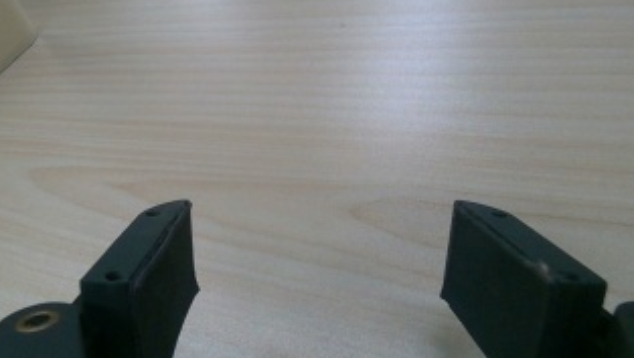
Roughly how far is point 572,63 from point 562,33 in the actual scene?
[A] 3.3 centimeters
[B] 2.2 centimeters
[B] 2.2 centimeters

Point 231,172 and point 25,51: which one is nearer to the camera?
[A] point 231,172
[B] point 25,51
[A] point 231,172

Which is further off, point 562,33 or point 523,328?
[A] point 562,33
[B] point 523,328
[A] point 562,33

What is the distance between the camera and point 572,63?
[A] 18.3 centimeters
[B] 38.1 centimeters
[A] 18.3 centimeters

Which object, point 391,83 or point 233,241, has more distance to the camera?
[A] point 233,241
[B] point 391,83
[B] point 391,83

Based on this photo, what's the distance between point 391,83 and point 231,172?
[A] 3.3 centimeters
[B] 2.2 centimeters
[C] 5.1 centimeters
[D] 7.8 centimeters
[D] 7.8 centimeters

